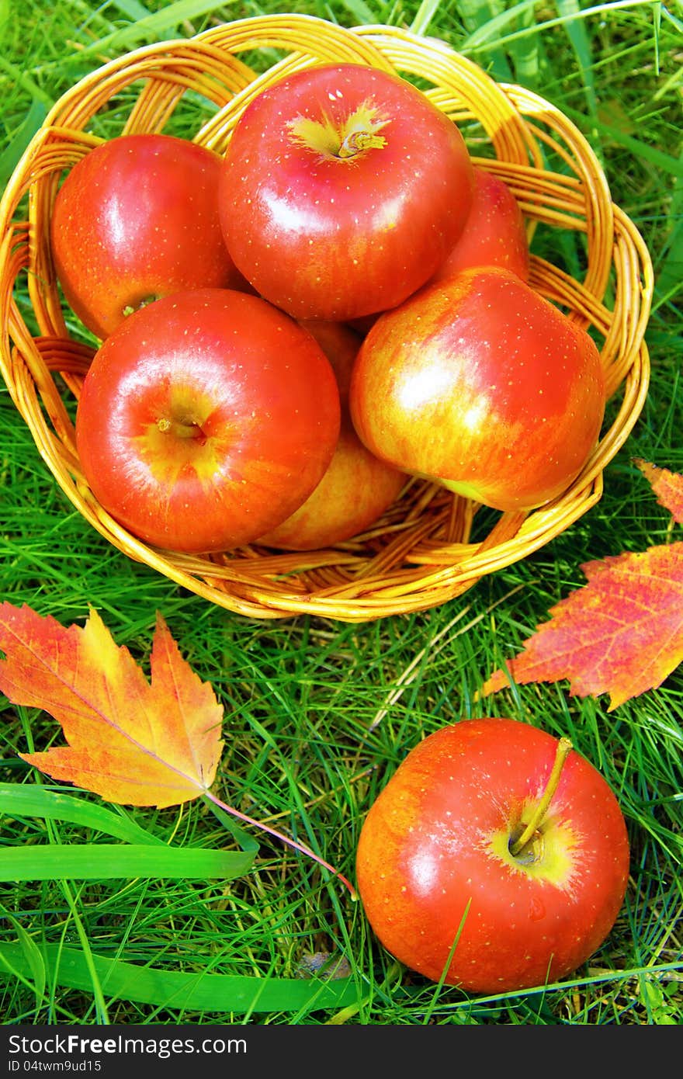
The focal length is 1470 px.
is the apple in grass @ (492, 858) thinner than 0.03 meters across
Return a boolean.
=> false
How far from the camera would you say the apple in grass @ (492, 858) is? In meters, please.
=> The depth is 0.398 meters.
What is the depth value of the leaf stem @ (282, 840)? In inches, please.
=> Roughly 17.7 inches from the viewpoint.
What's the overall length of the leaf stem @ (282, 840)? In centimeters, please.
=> About 5.4 centimeters, I think.
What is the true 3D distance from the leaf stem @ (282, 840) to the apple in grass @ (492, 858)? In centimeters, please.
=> They're about 7.9 centimeters apart.
